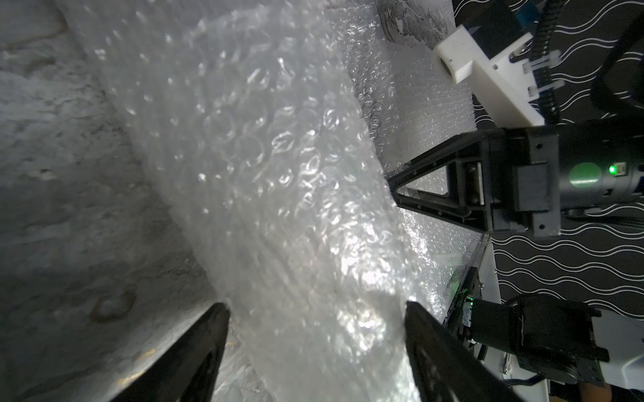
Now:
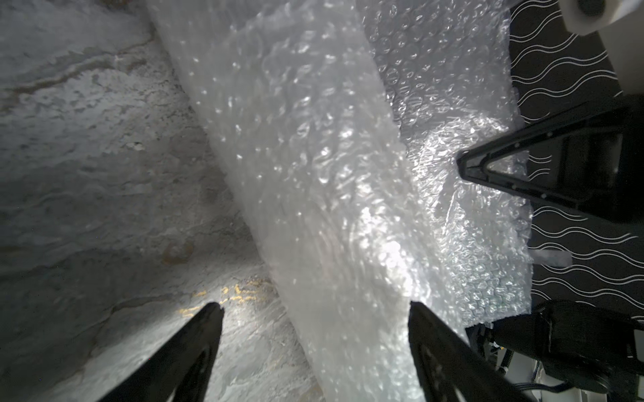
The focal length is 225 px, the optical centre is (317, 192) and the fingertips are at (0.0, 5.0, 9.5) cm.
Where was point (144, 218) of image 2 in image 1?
[59, 270]
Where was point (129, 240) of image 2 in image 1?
[35, 303]
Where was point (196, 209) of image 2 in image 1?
[137, 248]
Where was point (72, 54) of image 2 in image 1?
out of view
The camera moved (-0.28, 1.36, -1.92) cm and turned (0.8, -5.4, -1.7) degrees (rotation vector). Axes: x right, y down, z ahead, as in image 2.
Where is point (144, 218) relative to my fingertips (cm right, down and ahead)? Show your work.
In image 1: (59, 270)
Lens distortion: small
With the camera's turn undone = (59, 270) rotated by (-0.8, 5.4, 1.7) degrees = (101, 259)
Shift in x = 101 - 144 = -43 px
Pixels from centre = 101 - 317 = -216 px
Depth = (focal length * move right - pixels from centre * move ahead) / shift = (225 * (-0.28) - (-216) * (-1.92)) / (-43) = (-63 - 414.72) / (-43) = -477.72 / (-43) = 11.1 cm
Right of the camera = (x - centre x) * depth / focal length = (144 - 317) * 11.1 / 225 = -8.5 cm
Down from the camera = (y - centre y) * depth / focal length = (218 - 192) * 11.1 / 225 = 1.3 cm
Offset = (right, down, depth) - fingertips = (-8.5, 1.3, 11.1) - (0.0, 5.0, 9.5) = (-8.5, -3.7, 1.6) cm
Between the fingers? no
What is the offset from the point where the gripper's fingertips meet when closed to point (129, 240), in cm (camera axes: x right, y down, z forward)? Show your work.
In image 1: (35, 303)
Lens distortion: small
With the camera's turn undone = (35, 303) rotated by (-0.8, 5.4, 1.7) degrees = (80, 288)
Shift in x = 80 - 129 = -49 px
Pixels from centre = 80 - 317 = -237 px
Depth = (focal length * move right - pixels from centre * move ahead) / shift = (225 * (-0.28) - (-237) * (-1.92)) / (-49) = (-63 - 455.04) / (-49) = -518.04 / (-49) = 10.6 cm
Right of the camera = (x - centre x) * depth / focal length = (129 - 317) * 10.6 / 225 = -8.9 cm
Down from the camera = (y - centre y) * depth / focal length = (240 - 192) * 10.6 / 225 = 2.3 cm
Offset = (right, down, depth) - fingertips = (-8.9, 2.3, 10.6) - (0.0, 5.0, 9.5) = (-8.9, -2.7, 1.1) cm
Between the fingers? no
